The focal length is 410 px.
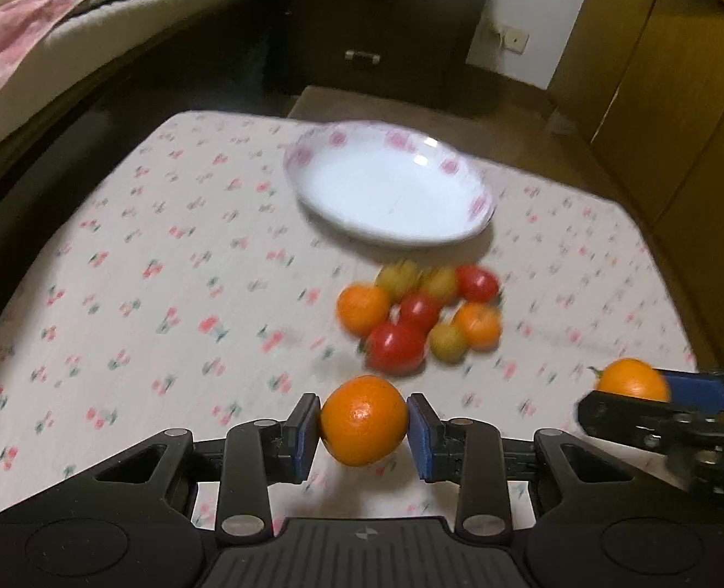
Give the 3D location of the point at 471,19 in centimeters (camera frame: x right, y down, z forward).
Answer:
(28.2, -72.5, 87.5)

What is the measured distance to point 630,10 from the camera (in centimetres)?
80.1

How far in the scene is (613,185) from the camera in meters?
0.965

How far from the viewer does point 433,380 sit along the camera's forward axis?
0.828 ft

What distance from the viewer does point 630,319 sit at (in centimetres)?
32.7

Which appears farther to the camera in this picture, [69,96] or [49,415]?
[69,96]

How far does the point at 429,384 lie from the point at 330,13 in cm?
102.0

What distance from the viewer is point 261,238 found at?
0.304 meters

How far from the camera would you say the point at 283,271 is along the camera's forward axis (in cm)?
28.7

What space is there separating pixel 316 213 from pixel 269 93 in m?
0.902

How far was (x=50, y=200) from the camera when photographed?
0.894 feet

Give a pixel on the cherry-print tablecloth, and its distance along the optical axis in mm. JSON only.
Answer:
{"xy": [159, 248], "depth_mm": 276}

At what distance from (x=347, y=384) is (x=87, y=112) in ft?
1.228

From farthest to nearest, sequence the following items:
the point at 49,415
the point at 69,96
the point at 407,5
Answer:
the point at 407,5
the point at 69,96
the point at 49,415

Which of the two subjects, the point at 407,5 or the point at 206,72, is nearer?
the point at 206,72

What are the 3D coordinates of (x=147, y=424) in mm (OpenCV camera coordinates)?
(-118, 70, 195)

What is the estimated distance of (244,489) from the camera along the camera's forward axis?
0.072 m

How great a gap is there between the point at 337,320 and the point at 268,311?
4.6 cm
